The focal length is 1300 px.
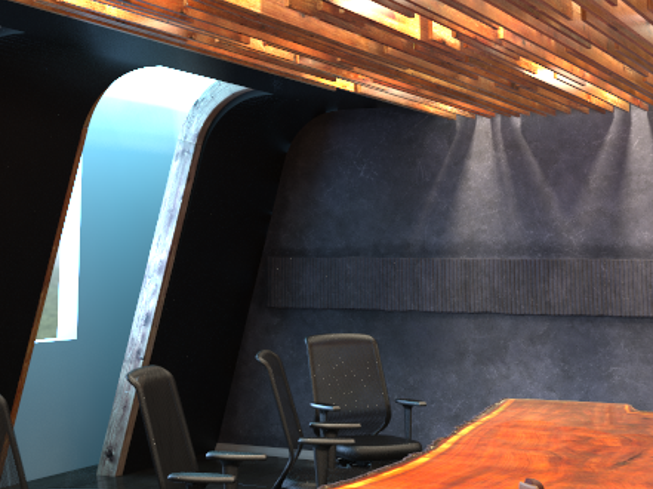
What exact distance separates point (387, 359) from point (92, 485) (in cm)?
279

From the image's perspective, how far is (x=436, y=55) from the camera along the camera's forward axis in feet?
25.4

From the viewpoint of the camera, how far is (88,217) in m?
11.4

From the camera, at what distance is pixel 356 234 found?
11.9 metres

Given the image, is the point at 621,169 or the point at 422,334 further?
the point at 422,334

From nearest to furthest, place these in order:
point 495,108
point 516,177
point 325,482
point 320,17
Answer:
1. point 320,17
2. point 325,482
3. point 495,108
4. point 516,177

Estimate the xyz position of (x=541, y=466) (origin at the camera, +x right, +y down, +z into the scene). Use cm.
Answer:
(96, 97, 630)

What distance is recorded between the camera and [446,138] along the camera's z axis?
455 inches

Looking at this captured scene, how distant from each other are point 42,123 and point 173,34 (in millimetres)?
2164

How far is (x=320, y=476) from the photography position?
23.5ft

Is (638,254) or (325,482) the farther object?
(638,254)

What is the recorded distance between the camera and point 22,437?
10.6 m

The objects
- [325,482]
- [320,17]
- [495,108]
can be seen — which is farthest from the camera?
[495,108]

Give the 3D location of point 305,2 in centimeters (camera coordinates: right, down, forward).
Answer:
(-9, -117, 626)

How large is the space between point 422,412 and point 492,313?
105cm

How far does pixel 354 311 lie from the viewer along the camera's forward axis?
39.0 feet

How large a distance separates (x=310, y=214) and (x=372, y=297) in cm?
94

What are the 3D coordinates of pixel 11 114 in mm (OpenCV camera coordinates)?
(-2063, -826, 8414)

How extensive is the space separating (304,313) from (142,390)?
595cm

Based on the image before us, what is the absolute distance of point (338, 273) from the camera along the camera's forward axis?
39.2ft

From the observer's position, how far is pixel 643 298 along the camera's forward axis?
10.9m

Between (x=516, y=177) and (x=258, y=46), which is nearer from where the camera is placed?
(x=258, y=46)

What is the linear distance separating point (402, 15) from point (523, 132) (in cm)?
458
